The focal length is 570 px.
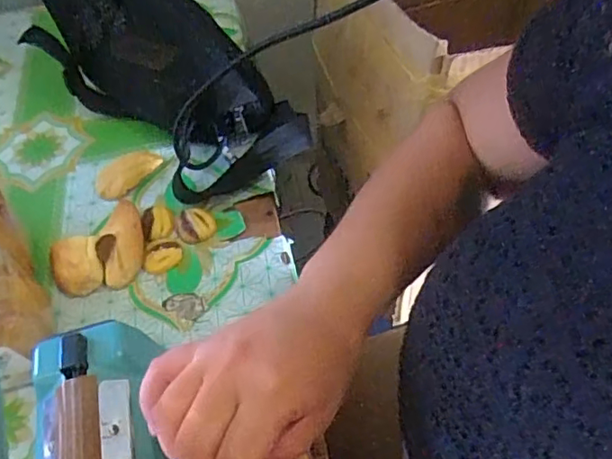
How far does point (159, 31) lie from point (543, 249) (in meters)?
0.49

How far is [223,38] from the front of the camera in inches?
23.89

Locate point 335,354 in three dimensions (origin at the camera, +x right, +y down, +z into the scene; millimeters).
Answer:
(14, 59, 271)

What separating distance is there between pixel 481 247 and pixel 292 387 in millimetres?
105

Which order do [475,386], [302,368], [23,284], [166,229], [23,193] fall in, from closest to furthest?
[475,386] < [302,368] < [23,284] < [166,229] < [23,193]

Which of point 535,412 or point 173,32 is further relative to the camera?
point 173,32

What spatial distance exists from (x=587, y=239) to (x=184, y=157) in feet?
1.27

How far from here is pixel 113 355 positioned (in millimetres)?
362

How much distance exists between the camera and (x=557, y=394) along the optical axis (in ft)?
0.65

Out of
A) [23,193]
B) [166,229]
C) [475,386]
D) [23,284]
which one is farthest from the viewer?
[23,193]

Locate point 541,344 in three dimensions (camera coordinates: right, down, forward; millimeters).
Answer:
(86, 42, 209)

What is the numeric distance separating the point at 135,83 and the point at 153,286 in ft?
0.82

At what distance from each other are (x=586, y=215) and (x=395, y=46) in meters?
0.33

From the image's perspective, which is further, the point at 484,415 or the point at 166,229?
the point at 166,229

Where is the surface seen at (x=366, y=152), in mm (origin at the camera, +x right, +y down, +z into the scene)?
(66, -84, 623)

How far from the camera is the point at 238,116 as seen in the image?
0.52 metres

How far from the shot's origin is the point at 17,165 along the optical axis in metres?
0.58

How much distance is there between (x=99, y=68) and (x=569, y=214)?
0.54 meters

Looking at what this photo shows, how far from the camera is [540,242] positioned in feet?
0.76

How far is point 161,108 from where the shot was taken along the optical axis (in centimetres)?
64.3

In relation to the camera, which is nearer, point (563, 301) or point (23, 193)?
point (563, 301)

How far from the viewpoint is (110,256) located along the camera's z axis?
0.49m

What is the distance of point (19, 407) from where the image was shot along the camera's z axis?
1.399 ft
